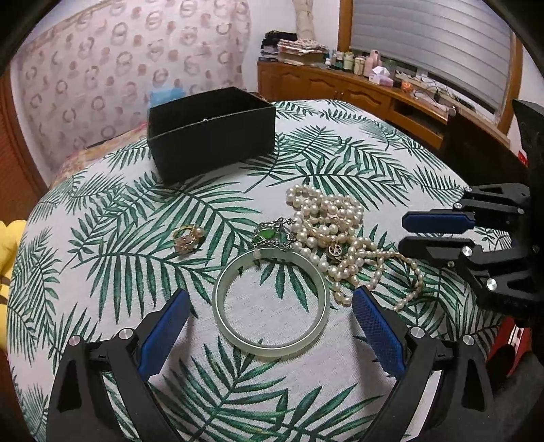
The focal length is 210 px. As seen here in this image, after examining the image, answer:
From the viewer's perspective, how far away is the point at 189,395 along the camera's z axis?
0.278 feet

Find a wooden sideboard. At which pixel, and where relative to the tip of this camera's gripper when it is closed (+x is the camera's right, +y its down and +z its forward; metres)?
[357, 88], offset (0.549, -0.950, 0.901)

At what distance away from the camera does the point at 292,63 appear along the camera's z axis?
1364 millimetres

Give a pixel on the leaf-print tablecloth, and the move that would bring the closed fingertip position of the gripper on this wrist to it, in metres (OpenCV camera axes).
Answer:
[112, 238], offset (-0.144, -0.029, 0.019)

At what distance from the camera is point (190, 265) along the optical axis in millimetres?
138

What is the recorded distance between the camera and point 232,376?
95 millimetres

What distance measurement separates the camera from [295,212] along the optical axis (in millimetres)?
162

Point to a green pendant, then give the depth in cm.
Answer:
[267,235], 15.0 cm

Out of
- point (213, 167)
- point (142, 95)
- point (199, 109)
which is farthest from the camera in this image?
point (142, 95)

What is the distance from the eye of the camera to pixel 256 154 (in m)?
0.218

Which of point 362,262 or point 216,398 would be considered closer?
point 216,398

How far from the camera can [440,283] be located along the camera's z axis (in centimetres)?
12.8

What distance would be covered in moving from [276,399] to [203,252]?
11.0 cm

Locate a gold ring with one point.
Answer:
(187, 236)

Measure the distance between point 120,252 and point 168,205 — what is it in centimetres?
6.2

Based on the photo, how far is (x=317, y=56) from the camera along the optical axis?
125.5 cm

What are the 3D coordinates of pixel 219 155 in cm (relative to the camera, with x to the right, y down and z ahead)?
(-5.2, -7.6, 19.5)

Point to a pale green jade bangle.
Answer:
(272, 303)

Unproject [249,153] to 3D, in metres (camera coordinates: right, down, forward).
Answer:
(-0.024, -0.083, 0.212)

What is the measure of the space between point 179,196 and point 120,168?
0.134 meters

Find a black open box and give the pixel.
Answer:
[211,133]

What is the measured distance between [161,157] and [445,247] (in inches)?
9.16

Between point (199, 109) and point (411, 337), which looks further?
point (199, 109)
